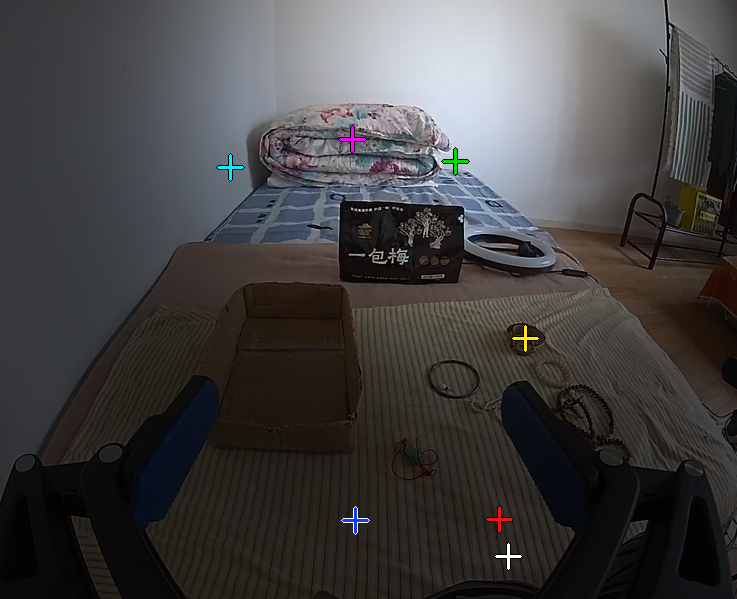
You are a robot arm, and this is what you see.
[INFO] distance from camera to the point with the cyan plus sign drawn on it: 105.3 cm
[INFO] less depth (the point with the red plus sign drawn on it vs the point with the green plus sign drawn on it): the point with the red plus sign drawn on it
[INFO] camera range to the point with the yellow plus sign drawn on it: 48.6 cm
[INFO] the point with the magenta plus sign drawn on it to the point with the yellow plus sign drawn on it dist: 105.9 cm
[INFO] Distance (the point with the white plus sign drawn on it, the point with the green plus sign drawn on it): 185.7 cm
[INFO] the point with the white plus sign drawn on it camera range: 24.3 cm
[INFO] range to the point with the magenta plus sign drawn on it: 124.6 cm
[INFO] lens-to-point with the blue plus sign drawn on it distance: 28.5 cm
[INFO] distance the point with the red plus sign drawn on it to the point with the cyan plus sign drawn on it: 118.0 cm
